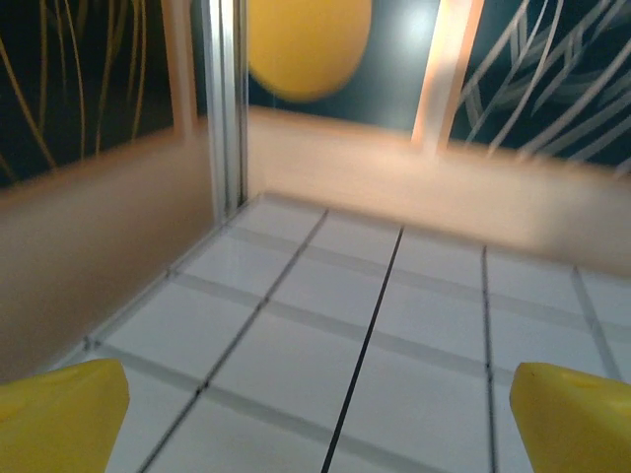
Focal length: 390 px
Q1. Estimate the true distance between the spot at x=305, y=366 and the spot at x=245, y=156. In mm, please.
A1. 334 millimetres

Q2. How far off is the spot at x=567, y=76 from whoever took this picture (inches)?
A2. 15.2 inches

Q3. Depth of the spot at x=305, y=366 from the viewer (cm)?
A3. 30.0 centimetres

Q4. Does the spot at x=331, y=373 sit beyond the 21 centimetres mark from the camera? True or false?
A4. true

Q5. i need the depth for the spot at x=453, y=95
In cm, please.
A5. 42.7 centimetres

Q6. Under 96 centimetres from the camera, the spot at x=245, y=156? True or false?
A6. true

